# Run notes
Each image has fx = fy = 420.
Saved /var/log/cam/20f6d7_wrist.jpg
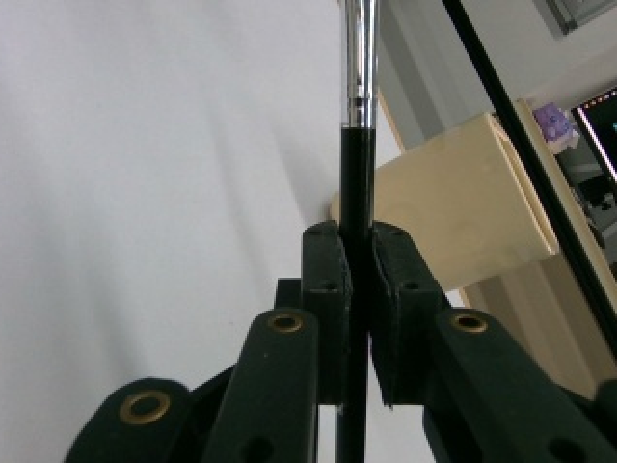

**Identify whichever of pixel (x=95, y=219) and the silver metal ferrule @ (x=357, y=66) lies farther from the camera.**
Pixel (x=95, y=219)

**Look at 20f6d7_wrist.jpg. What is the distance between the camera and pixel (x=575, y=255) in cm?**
About 96.5 cm

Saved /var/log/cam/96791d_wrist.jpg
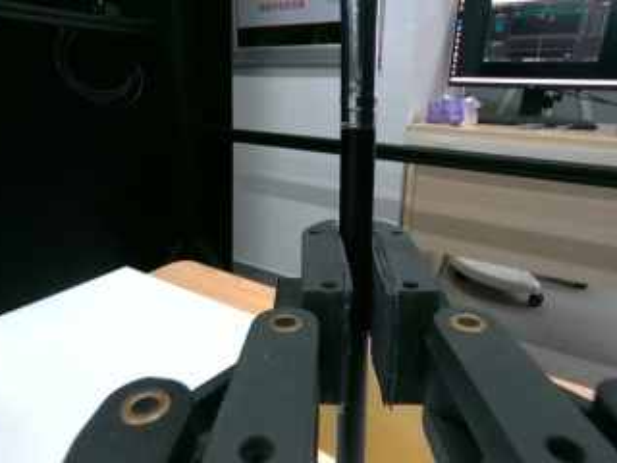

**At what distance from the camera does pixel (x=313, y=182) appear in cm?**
About 160.9 cm

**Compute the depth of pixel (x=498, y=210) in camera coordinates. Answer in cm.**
About 127.8 cm

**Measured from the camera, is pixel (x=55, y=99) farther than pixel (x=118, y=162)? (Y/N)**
N

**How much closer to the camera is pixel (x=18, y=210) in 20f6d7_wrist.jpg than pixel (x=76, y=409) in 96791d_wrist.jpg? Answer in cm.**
20.6 cm

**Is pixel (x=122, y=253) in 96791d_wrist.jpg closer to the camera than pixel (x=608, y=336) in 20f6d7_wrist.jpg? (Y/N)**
N

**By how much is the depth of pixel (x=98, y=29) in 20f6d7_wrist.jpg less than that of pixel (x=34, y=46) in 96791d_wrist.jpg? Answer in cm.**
96.5 cm

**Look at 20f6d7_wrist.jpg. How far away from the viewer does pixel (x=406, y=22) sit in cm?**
About 153.1 cm

